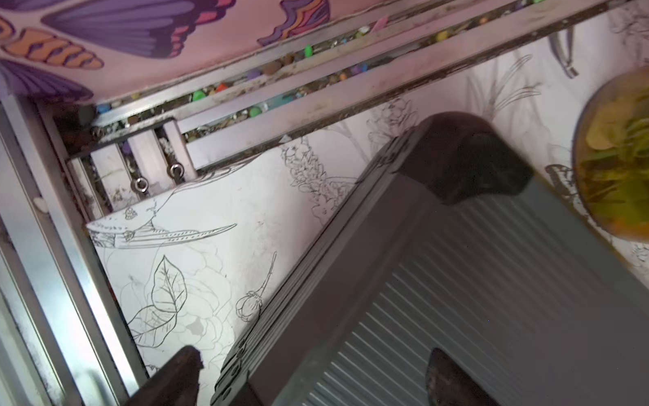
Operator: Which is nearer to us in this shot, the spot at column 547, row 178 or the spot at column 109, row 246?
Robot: The spot at column 109, row 246, I think.
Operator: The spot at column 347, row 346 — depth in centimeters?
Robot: Approximately 12.4 cm.
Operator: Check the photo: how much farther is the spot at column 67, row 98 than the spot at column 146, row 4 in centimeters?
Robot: Estimated 4.3 cm.
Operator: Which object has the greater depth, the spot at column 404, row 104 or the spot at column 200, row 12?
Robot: I'd go with the spot at column 404, row 104.
